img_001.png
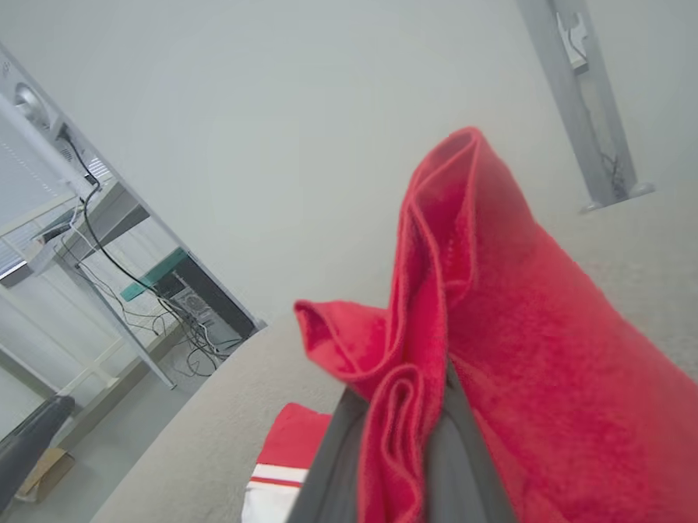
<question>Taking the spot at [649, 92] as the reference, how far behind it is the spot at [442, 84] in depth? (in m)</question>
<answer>That's about 0.120 meters.</answer>
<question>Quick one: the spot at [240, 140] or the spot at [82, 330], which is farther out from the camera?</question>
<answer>Probably the spot at [82, 330].</answer>
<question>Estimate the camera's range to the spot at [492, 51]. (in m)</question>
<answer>The depth is 0.554 meters.</answer>
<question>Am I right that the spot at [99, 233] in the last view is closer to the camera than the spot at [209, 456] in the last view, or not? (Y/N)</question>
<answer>N</answer>
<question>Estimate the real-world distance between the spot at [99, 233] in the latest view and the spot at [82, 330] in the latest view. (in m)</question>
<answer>My estimate is 1.162 meters.</answer>
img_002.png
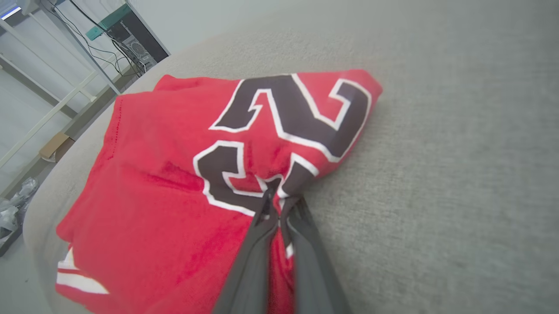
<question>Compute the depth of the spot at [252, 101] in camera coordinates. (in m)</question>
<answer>Close to 0.117 meters.</answer>
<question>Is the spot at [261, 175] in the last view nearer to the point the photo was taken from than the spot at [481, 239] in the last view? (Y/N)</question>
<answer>N</answer>
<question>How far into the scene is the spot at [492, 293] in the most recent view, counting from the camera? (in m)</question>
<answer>It's 0.062 meters away.</answer>
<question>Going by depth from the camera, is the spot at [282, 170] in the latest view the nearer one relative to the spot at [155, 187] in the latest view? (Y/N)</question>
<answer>Y</answer>
